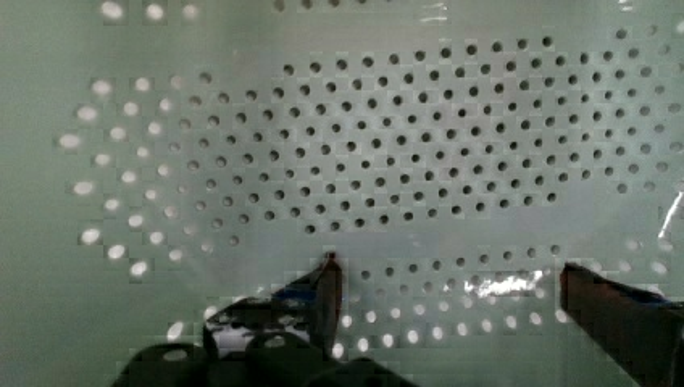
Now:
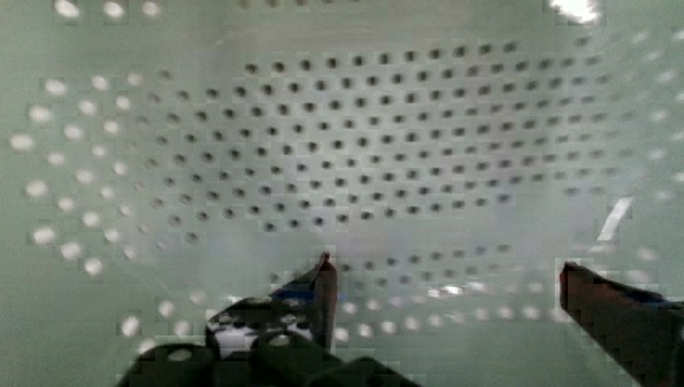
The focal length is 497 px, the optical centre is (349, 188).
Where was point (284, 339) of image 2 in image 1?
on the gripper
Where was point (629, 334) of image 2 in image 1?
on the gripper
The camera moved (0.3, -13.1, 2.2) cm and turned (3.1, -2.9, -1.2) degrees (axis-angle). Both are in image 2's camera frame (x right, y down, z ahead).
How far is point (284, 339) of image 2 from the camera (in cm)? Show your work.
Same point in image 1: it moves with the camera, so can't triangulate
Depth by eye ≈ 10.3 cm
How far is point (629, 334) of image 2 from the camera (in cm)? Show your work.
Same point in image 1: it moves with the camera, so can't triangulate
Depth by eye ≈ 13.3 cm
